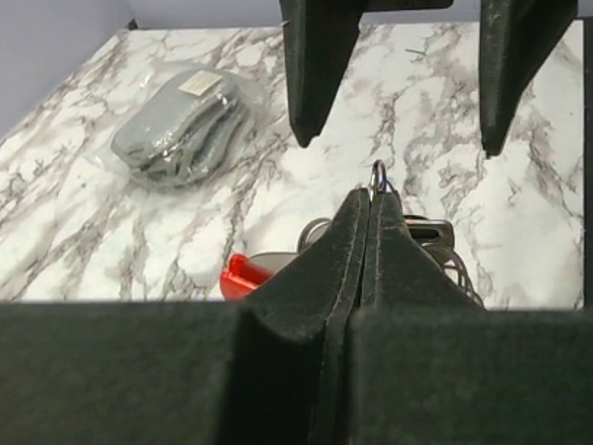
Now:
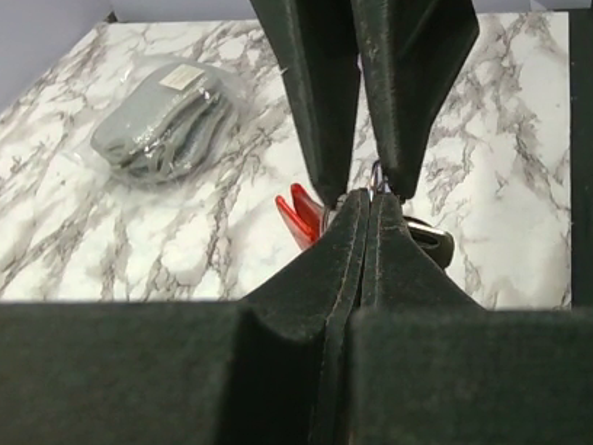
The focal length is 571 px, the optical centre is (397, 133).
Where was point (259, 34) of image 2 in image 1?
[275, 40]
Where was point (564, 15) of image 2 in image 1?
[579, 23]
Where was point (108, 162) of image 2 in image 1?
[127, 165]
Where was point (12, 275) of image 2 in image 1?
[34, 275]
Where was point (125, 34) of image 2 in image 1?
[145, 40]
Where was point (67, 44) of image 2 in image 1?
[89, 50]
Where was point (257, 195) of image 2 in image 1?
[273, 199]
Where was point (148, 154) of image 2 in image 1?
[167, 158]
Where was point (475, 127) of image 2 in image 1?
hidden
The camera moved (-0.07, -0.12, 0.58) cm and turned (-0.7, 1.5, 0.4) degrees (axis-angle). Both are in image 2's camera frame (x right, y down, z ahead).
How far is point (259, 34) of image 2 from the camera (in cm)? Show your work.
In image 1: (275, 40)
Lens distortion: small
Corrected for the turn = (275, 40) rotated by (0.7, -1.5, -0.4) degrees = (258, 33)
Disparity in x = 258 - 259 = -1 px, too small to triangulate
Depth by eye ≈ 78.1 cm
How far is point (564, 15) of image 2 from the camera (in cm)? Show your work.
In image 1: (579, 23)
Lens distortion: small
Corrected for the turn = (579, 23) rotated by (0.7, -1.5, -0.4) degrees = (562, 15)
Disparity in x = 562 - 564 = -2 px, too small to triangulate
Depth by eye ≈ 70.1 cm
